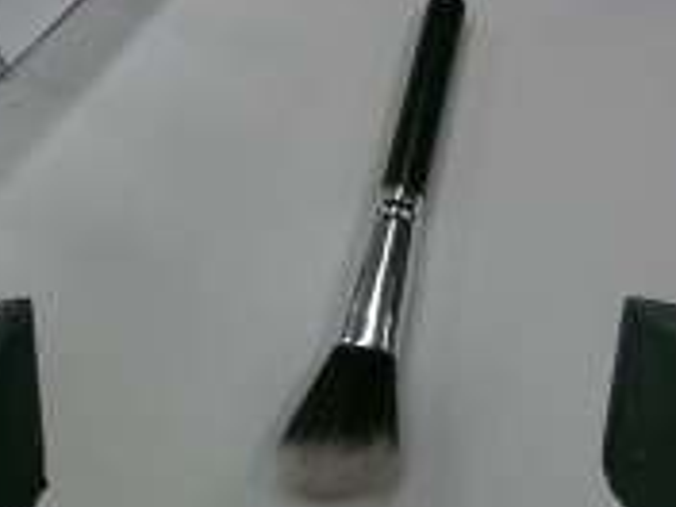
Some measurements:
Question: Out of the point at (462, 432) and the point at (332, 140), which one is the farther away?
Answer: the point at (332, 140)

Question: Need depth of the point at (167, 432) from the camera. Use centimetres.
Answer: around 19.8 centimeters

Question: Quick one: depth of the point at (570, 247)? Use centimetres.
Answer: around 22.0 centimeters

